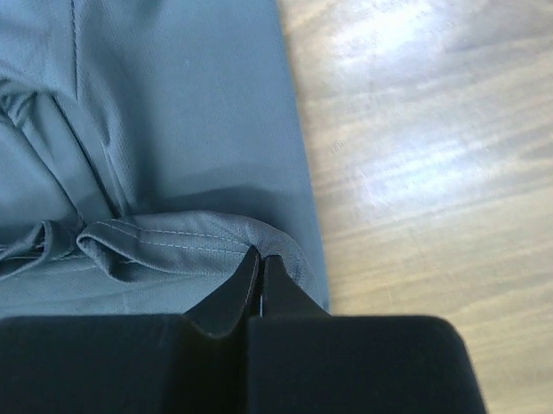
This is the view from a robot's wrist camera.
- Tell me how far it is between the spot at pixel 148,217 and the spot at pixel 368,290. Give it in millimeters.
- 126 millimeters.
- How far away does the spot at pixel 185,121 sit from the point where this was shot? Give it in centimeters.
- 16.1 centimeters.
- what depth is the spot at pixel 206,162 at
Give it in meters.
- 0.167 meters.
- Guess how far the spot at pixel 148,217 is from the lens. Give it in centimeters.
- 16.5 centimeters.
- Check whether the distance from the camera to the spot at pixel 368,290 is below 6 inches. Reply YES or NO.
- NO.
